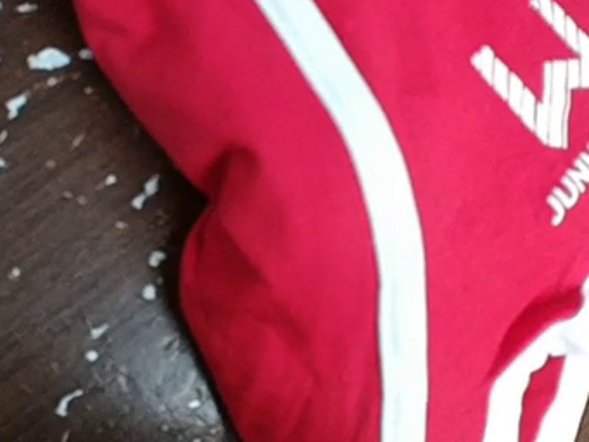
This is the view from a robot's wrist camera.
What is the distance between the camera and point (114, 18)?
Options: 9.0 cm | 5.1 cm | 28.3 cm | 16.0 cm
9.0 cm
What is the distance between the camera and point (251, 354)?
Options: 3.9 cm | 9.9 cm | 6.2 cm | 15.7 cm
9.9 cm
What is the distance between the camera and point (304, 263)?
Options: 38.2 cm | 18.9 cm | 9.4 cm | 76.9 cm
9.4 cm
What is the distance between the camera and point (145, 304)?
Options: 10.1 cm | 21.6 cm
10.1 cm
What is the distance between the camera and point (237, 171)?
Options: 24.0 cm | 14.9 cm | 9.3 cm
9.3 cm
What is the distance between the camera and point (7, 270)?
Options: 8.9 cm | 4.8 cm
8.9 cm
